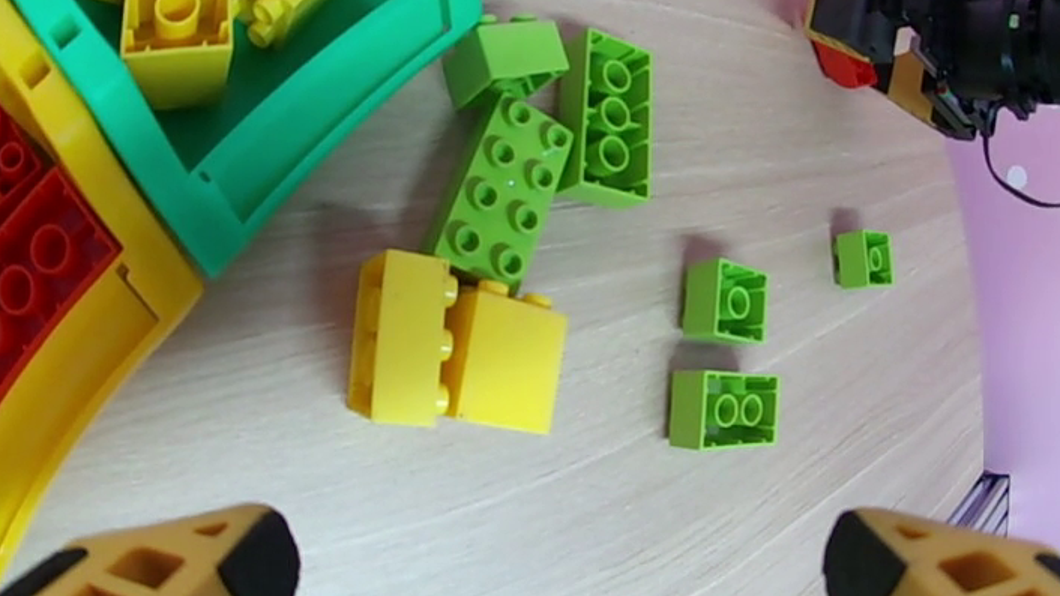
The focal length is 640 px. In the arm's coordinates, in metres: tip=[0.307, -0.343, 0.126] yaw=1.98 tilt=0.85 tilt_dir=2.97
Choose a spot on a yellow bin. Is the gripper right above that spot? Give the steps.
Yellow bin: at (93, 376)
Where the gripper would land: (366, 455)
Gap right in the image ≈ -0.084 m
Gap up in the image ≈ 0.020 m
Image right, in the arm's axes = (cos(yaw), sin(yaw)) = (cos(1.98), sin(1.98)) = (-0.398, 0.917)
Image up, in the arm's axes = (-sin(yaw), cos(yaw)) = (-0.917, -0.398)
Move = gap right · image right + gap up · image up = -0.084 · (-0.398, 0.917) + 0.020 · (-0.917, -0.398) = (0.015, -0.085) m
New position = tip + move = (0.307, -0.343) + (0.015, -0.085) = (0.322, -0.428) m
Distance to move = √(0.015² + (-0.085)²) = 0.086 m
Lined up (within 0.02 m)? 0.086 ≥ 0.02, so no
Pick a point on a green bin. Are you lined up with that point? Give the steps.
Green bin: at (346, 75)
Where the gripper would land: (366, 455)
Gap right in the image ≈ -0.023 m
Gap up in the image ≈ 0.106 m
Image right, in the arm's axes = (cos(yaw), sin(yaw)) = (cos(1.98), sin(1.98)) = (-0.398, 0.917)
Image up, in the arm's axes = (-sin(yaw), cos(yaw)) = (-0.917, -0.398)
Move = gap right · image right + gap up · image up = -0.023 · (-0.398, 0.917) + 0.106 · (-0.917, -0.398) = (-0.088, -0.063) m
New position = tip + move = (0.307, -0.343) + (-0.088, -0.063) = (0.219, -0.406) m
Distance to move = √((-0.088)² + (-0.063)²) = 0.108 m
Lined up (within 0.02 m)? 0.108 ≥ 0.02, so no
